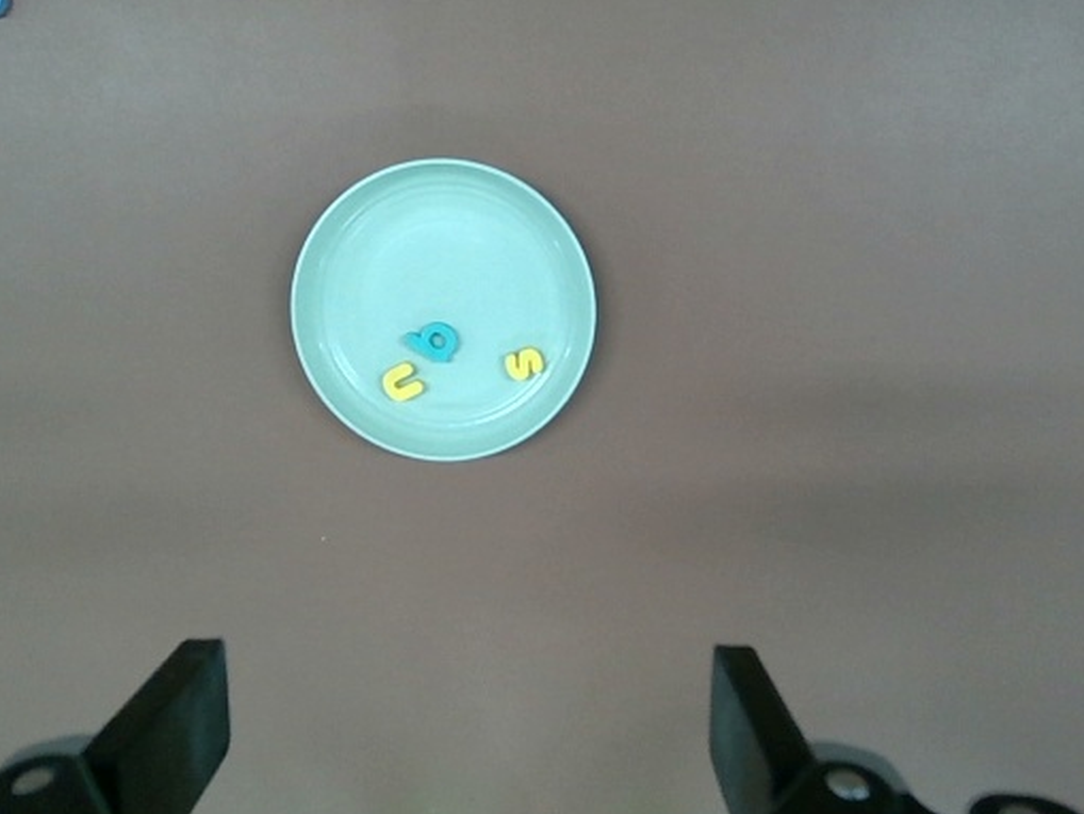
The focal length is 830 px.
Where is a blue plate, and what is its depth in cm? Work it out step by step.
Pixel: (433, 243)
Opposite edges: (292, 310), (595, 310)
Apparent size = 595 - 292 = 303 px
True size ≈ 19.8 cm
Depth = focal length × true size / apparent size = 830 × 19.8 / 303 = 54.2 cm
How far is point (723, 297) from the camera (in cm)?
56.1
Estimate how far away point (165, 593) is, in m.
0.608
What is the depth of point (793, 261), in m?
0.556
